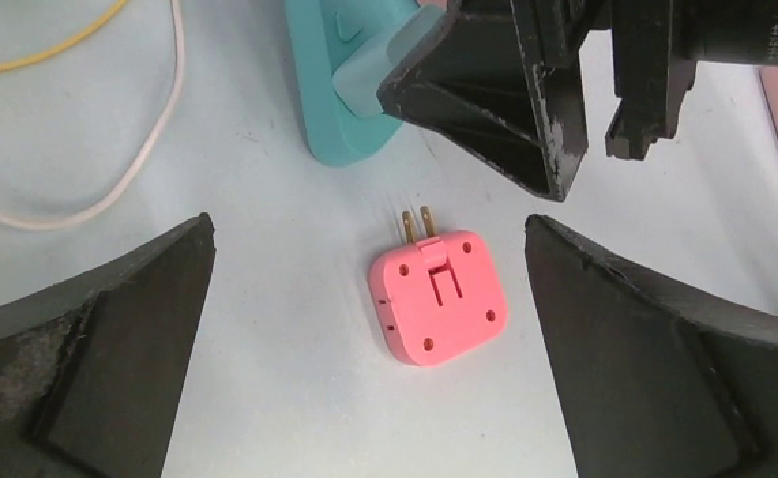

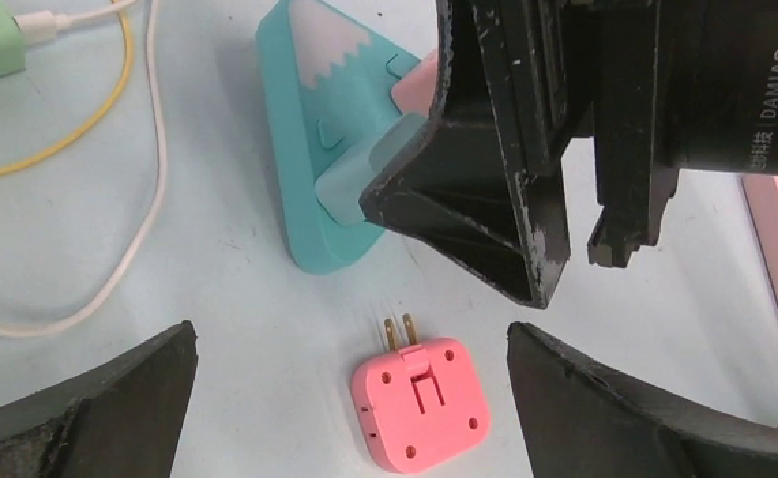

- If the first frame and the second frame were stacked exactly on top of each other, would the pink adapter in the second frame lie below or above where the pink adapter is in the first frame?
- Below.
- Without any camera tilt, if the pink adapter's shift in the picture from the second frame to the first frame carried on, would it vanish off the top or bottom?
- Top.
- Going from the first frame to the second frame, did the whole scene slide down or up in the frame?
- Down.
